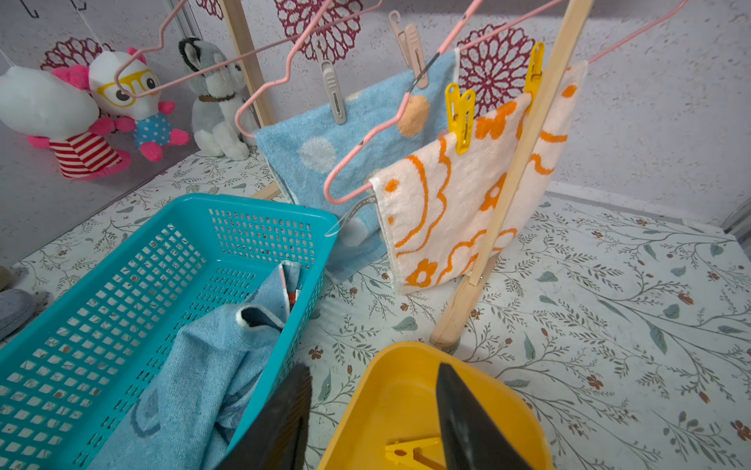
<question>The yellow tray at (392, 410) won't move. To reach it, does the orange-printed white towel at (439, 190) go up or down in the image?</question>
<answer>Down.</answer>
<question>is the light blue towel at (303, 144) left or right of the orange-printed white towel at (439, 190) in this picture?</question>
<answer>Left.</answer>
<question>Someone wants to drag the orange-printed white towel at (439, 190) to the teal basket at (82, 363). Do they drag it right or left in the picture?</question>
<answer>Left.</answer>
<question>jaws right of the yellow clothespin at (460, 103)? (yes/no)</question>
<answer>No.</answer>
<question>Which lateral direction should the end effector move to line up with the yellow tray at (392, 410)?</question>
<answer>Right.</answer>
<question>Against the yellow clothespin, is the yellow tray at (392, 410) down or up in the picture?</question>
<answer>Down.</answer>
